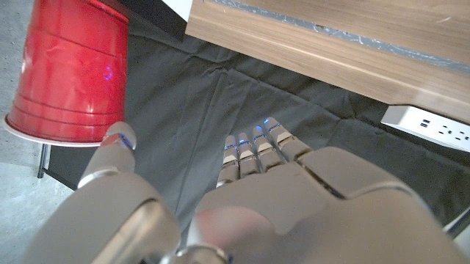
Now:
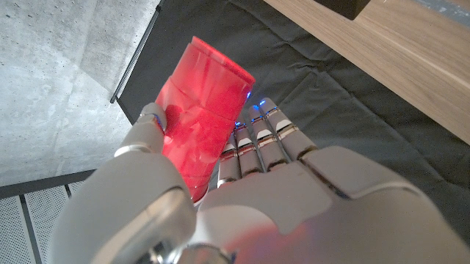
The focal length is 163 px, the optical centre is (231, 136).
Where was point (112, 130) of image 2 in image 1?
[55, 206]
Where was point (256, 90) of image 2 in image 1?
[184, 105]
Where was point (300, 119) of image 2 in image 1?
[229, 116]
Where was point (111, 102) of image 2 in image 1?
[40, 177]
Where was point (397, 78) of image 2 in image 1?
[276, 57]
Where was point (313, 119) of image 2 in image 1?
[239, 112]
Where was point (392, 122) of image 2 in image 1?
[293, 90]
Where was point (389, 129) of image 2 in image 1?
[293, 96]
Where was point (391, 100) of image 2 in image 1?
[286, 74]
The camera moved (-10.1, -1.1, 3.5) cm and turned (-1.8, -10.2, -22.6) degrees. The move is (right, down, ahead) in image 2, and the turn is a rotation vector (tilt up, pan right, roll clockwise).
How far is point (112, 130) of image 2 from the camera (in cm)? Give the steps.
In image 1: (55, 206)
Lens distortion: small, but non-square pixels can throw off triangulation
Depth by eye ≈ 100.7 cm
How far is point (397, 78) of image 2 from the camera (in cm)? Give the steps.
In image 1: (276, 57)
Lens distortion: small, but non-square pixels can throw off triangulation
Depth by eye ≈ 34.4 cm
